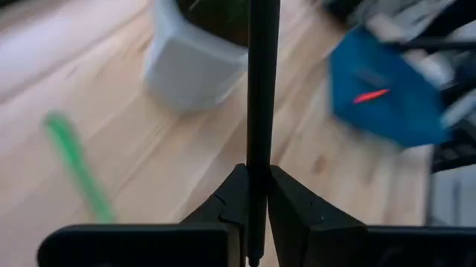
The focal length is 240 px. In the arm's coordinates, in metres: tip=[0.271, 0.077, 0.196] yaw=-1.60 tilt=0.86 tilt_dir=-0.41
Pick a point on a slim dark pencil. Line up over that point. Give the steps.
Slim dark pencil: at (262, 88)
Going straight down, the gripper lands at: (178, 221)
Offset right in the picture ≈ -0.016 m (measured in the arm's xy plane; from this camera angle, the point appears right of the landing spot)
Offset up in the picture ≈ 0.024 m
Picture right, in the arm's axes = (cos(yaw), sin(yaw)) = (cos(-1.60), sin(-1.60)) = (-0.029, -1.000)
Picture up, in the arm's axes = (-sin(yaw), cos(yaw)) = (1.000, -0.029)
Move = offset right × picture right + offset up × picture up = -0.016 × (-0.029, -1.000) + 0.024 × (1.000, -0.029) = (0.024, 0.015) m
New position = tip + move = (0.271, 0.077) + (0.024, 0.015) = (0.295, 0.092) m
Length of the move = √(0.024² + 0.015²) = 0.028 m
Lined up to begin with (within 0.02 m)? 0.028 ≥ 0.02, so no
